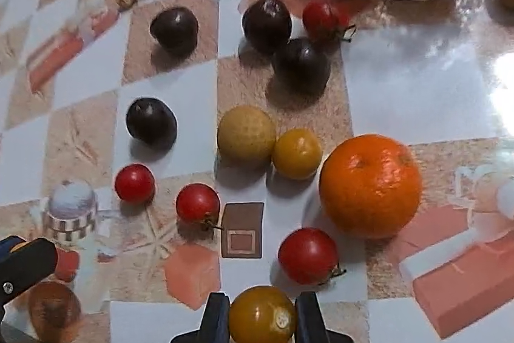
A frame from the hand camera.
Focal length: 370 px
How far do you reckon the tan round fruit @ <246, 132> is from the red tomato @ <135, 181> (millimeters)? -> 63 millimeters
How wide do my fingers need to spread to hold the tan round fruit @ <246, 132> (millimeters)? -> 25 millimeters
From this vantage point, how far off is the tan round fruit @ <246, 132> (millimeters)? -> 153 millimeters
Estimate the distance from the camera to the red tomato @ <135, 181>. (Unit: millimeters) -> 176 millimeters
